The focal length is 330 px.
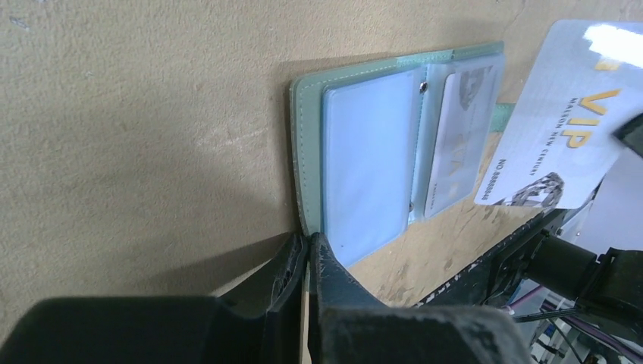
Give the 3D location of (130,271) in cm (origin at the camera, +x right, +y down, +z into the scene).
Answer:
(-6.5, 2.9, 10.8)

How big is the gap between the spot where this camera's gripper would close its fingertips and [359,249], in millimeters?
37

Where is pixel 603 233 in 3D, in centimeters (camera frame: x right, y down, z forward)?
(51.1, 8.9, 59.5)

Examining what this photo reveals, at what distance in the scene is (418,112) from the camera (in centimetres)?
16.4

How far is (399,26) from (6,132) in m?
0.14

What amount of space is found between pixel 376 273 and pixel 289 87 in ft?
0.46

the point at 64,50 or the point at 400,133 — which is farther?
the point at 400,133

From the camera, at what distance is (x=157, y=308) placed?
3.2 centimetres

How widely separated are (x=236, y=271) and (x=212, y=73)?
0.261 feet

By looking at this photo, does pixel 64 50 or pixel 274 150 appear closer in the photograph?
pixel 64 50

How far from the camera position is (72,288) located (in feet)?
0.32

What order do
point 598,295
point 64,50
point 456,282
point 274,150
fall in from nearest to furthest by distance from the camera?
1. point 64,50
2. point 274,150
3. point 456,282
4. point 598,295

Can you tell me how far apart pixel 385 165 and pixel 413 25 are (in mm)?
66

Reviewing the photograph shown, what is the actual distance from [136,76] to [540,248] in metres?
0.45

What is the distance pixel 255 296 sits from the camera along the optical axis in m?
0.07

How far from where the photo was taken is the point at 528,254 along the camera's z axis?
0.39m

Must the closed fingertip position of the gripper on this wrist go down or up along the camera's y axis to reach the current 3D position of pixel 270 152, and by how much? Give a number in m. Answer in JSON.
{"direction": "up", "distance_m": 0.038}

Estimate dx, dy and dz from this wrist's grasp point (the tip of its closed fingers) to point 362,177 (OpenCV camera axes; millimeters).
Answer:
(24, -29, 5)

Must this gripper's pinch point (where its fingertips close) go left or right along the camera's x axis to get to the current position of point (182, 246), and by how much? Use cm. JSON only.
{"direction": "left", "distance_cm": 4.4}

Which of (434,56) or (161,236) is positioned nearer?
(161,236)

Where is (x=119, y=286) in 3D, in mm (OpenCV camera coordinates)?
(-69, 34, 107)

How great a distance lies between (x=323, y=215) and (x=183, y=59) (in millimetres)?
84

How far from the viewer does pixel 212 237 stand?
0.12 metres

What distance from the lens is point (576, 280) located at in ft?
1.18

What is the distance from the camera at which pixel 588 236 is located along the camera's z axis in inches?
24.23

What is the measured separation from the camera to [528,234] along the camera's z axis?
0.39 meters

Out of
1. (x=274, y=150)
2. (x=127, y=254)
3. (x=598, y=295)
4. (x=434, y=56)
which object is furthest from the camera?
(x=598, y=295)
